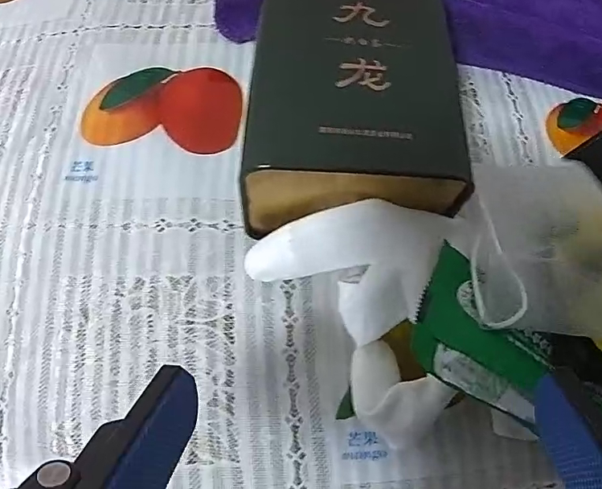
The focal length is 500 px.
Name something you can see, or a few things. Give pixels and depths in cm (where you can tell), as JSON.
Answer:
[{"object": "fruit-print bed", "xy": [37, 180], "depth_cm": 21.3}, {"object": "translucent mesh pouch", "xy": [568, 260]}]

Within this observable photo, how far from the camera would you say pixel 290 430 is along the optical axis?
17.9cm

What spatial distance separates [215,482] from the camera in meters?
0.170

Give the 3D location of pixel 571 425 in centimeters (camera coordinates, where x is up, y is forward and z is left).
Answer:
(-3.8, 8.6, -5.5)

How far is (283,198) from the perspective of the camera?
0.564 ft

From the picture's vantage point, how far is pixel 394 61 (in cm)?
17.1

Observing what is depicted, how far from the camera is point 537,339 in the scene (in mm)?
173

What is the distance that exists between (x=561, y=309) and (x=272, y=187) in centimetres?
11.7

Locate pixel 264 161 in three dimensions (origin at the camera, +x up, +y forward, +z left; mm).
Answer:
(26, 155, 12)

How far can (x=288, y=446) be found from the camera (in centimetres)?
17.7

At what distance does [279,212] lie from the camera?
183mm

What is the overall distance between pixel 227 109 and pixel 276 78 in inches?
2.88

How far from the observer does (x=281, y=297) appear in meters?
0.201

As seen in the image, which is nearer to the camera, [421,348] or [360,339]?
[421,348]

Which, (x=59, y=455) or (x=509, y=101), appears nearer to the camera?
(x=59, y=455)

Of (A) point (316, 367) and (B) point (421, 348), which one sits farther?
(A) point (316, 367)

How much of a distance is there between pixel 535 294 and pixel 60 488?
163mm
